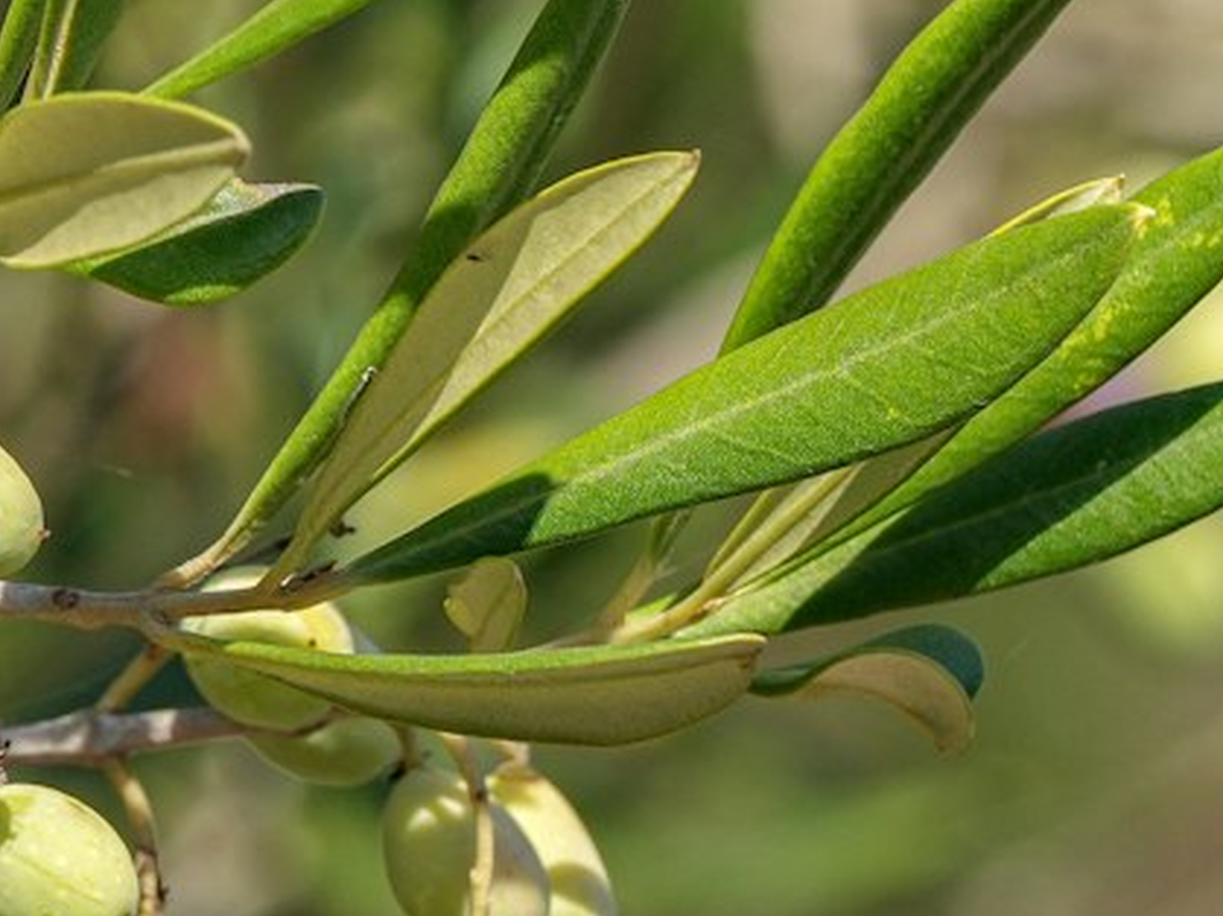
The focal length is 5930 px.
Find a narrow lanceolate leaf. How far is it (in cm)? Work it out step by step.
Position in the image: (798, 395)
Edges: (357, 576), (1136, 229)
Span in the image = √((1136 − 357)² + (576 − 229)²) = 853 px
Real span ≈ 5.8 cm
Depth = focal length × real span ÷ span in the image = 5930 × 5.8 ÷ 853 = 40.3 cm
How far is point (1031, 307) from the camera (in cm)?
39.7
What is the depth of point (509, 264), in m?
0.426
